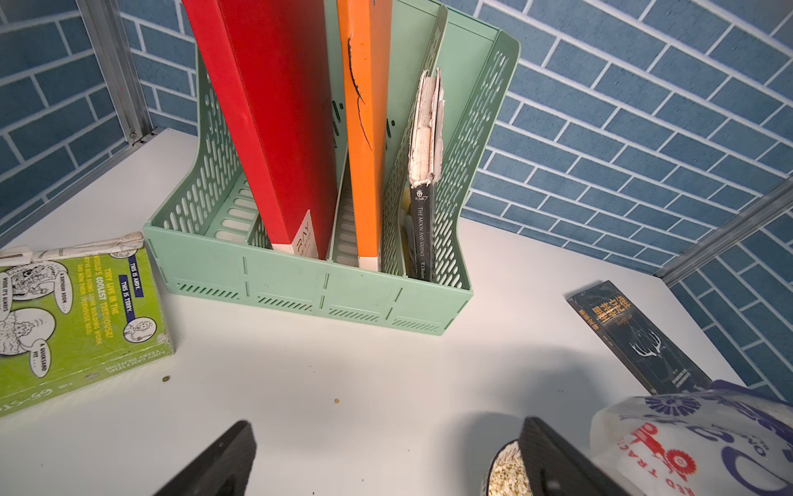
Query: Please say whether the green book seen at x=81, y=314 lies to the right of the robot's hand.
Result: no
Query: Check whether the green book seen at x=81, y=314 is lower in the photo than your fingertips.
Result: no
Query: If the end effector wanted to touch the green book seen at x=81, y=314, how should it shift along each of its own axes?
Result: left: 26.6 cm, down: 5.5 cm, forward: 13.5 cm
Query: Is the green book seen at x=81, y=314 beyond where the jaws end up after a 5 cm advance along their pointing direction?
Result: yes
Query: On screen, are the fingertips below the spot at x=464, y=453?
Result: no
